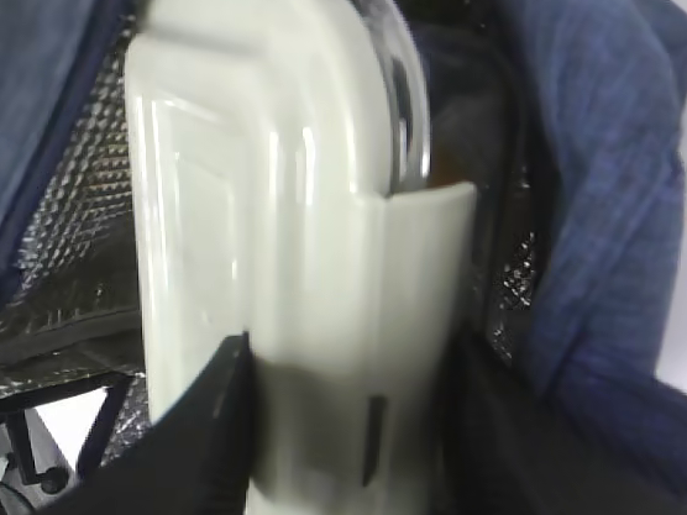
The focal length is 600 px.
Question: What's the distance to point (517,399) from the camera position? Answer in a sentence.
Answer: Point (517,399) lies at roughly 9.0 centimetres from the camera.

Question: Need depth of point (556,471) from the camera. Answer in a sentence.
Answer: Relative to the camera, point (556,471) sits at a depth of 7.3 centimetres.

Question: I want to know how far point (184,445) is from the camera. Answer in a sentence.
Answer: From where the picture was taken, point (184,445) is about 8.0 centimetres away.

